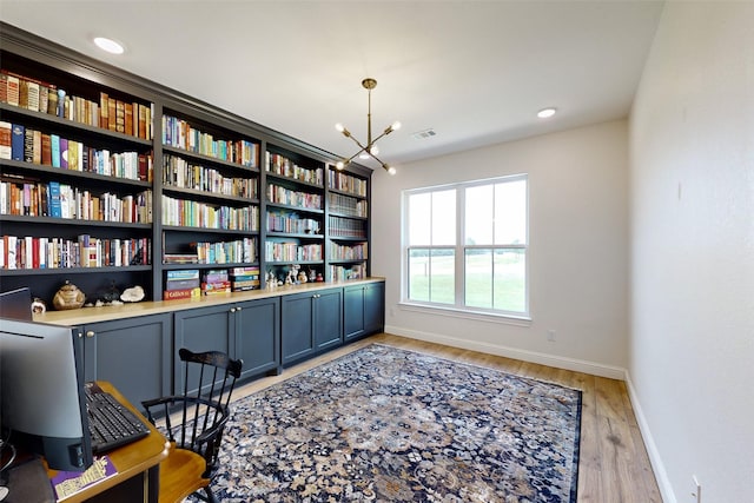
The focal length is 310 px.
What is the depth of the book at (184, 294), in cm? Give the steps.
Edges: (163, 296), (201, 292)
Actual span ~ 34.3 cm
Span in pixels = sqrt((201 - 163)**2 + (296 - 292)**2) = 38 px
Depth = focal length * actual span / span in pixels = 310 * 34.3 / 38 = 279.8 cm
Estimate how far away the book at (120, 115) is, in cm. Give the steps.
Edges: (120, 101), (120, 132)
Actual span ~ 24.4 cm
Span in pixels = 132 - 101 = 31 px
Depth = focal length * actual span / span in pixels = 310 * 24.4 / 31 = 244.0 cm
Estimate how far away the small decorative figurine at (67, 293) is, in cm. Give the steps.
Edges: (52, 297), (86, 297)
Actual span ~ 24.1 cm
Span in pixels = 86 - 52 = 34 px
Depth = focal length * actual span / span in pixels = 310 * 24.1 / 34 = 219.7 cm
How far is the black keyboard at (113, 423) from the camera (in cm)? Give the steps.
Edges: (94, 382), (95, 455)
Actual span ~ 23.7 cm
Span in pixels = sqrt((95 - 94)**2 + (455 - 382)**2) = 73 px
Depth = focal length * actual span / span in pixels = 310 * 23.7 / 73 = 100.6 cm
